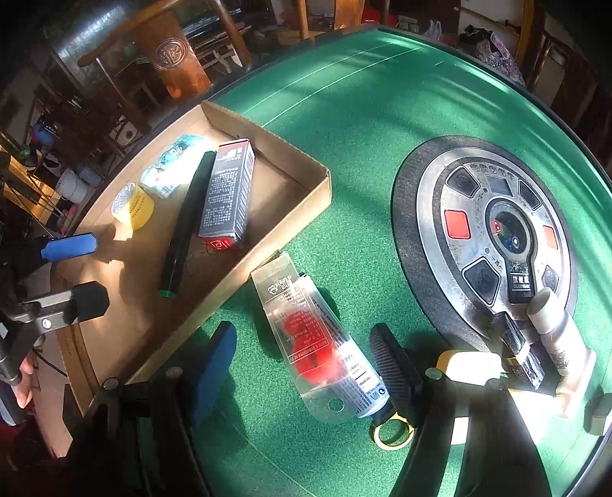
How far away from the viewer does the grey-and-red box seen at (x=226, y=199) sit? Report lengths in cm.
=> 15.5 cm.
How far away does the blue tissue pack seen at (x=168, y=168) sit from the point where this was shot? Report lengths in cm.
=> 19.7 cm.
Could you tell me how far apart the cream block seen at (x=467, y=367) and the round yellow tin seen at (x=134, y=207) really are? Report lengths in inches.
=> 11.4 in.
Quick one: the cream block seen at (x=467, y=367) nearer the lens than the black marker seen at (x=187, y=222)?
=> Yes.
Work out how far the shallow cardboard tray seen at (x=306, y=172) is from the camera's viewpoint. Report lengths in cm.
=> 16.3 cm.
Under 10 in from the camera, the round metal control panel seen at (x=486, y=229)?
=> Yes.
